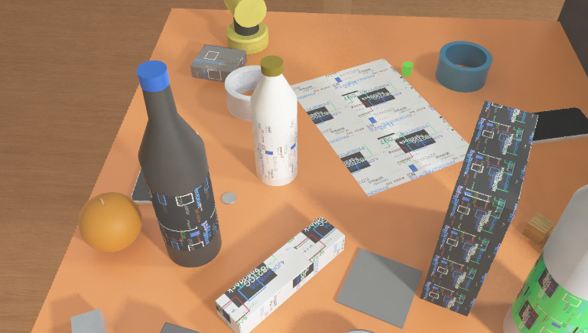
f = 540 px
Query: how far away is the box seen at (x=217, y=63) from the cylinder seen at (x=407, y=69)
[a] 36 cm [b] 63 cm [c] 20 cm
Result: [a] 36 cm
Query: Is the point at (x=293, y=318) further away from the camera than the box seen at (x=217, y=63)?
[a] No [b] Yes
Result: [a] No
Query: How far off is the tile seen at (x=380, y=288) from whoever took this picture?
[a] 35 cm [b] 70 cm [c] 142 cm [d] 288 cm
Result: [b] 70 cm
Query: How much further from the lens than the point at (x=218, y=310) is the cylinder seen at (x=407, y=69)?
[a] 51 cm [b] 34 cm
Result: [b] 34 cm
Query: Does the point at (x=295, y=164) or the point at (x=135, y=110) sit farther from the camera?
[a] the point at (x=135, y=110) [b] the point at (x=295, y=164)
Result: [a] the point at (x=135, y=110)
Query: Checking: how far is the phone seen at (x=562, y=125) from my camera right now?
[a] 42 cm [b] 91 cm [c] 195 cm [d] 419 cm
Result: [b] 91 cm
